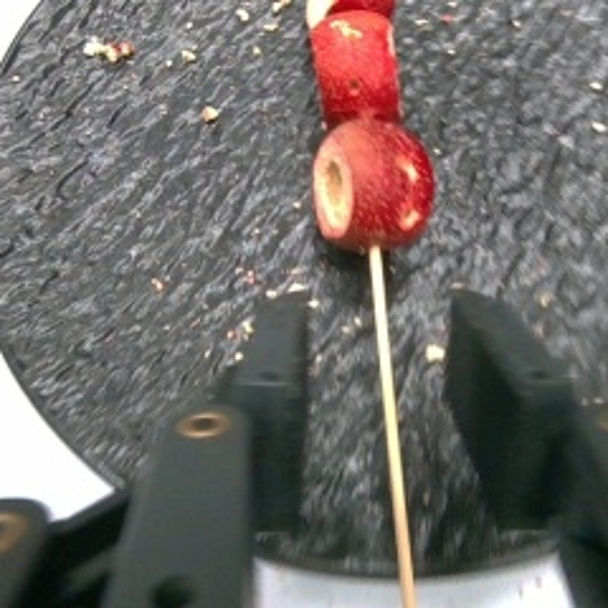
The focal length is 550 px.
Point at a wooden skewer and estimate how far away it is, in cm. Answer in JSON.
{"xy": [406, 566], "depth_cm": 10.4}
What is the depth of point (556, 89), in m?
0.156
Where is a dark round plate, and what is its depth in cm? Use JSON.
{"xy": [599, 112], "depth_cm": 15.2}
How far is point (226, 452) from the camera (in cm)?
6.5
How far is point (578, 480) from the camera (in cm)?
6.7
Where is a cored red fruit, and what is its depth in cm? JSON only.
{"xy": [371, 160], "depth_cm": 10.1}
